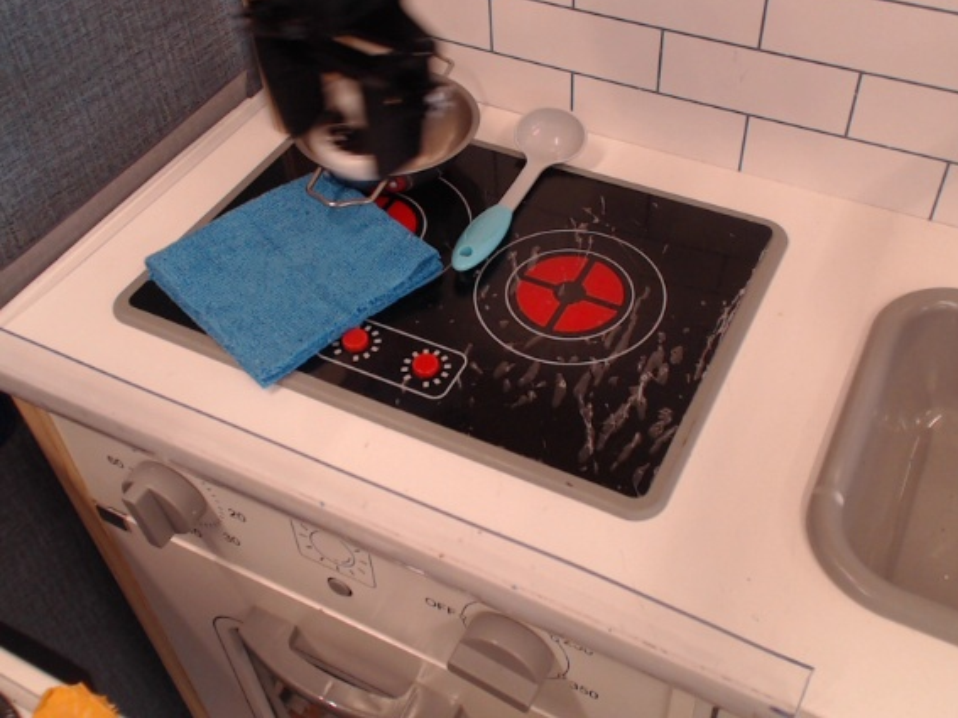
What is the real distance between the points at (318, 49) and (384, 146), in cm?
4.8
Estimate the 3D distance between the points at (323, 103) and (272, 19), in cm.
4.6
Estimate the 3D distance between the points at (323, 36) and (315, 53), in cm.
0.8
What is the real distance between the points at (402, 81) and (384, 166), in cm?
3.9
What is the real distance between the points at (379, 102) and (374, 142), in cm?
2.2
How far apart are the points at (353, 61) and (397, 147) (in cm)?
3.9
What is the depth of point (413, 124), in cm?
41.8
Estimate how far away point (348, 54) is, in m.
0.400
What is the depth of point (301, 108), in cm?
43.8
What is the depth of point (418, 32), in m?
0.376
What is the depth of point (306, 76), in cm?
43.2
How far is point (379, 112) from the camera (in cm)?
38.8
